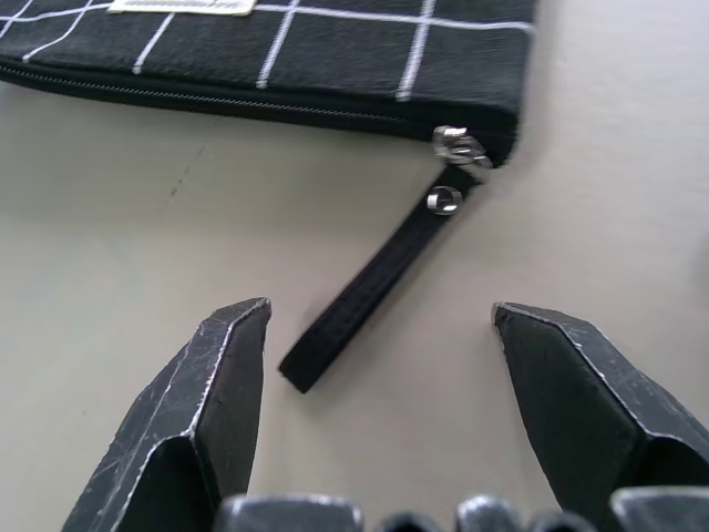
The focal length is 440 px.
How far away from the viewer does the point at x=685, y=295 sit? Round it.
4 inches.
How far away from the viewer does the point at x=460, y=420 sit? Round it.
4 inches.
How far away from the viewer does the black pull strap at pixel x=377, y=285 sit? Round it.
5 inches.
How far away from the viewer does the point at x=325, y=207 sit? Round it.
5 inches.
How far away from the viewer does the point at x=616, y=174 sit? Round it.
5 inches.
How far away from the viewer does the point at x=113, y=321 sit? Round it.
5 inches.
